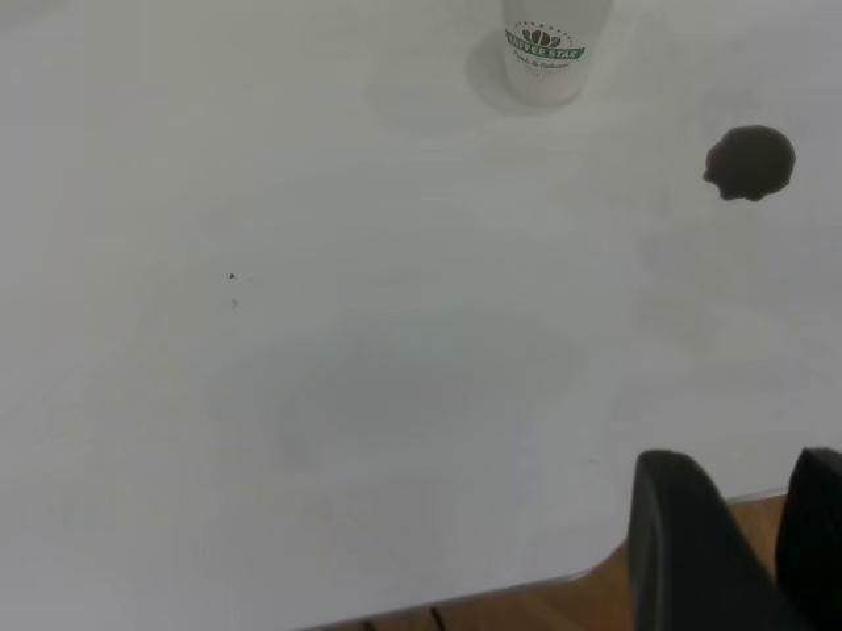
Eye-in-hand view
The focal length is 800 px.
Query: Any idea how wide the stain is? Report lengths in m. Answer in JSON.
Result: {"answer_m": 0.061}
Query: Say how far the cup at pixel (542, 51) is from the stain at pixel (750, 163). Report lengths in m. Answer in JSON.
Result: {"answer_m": 0.167}
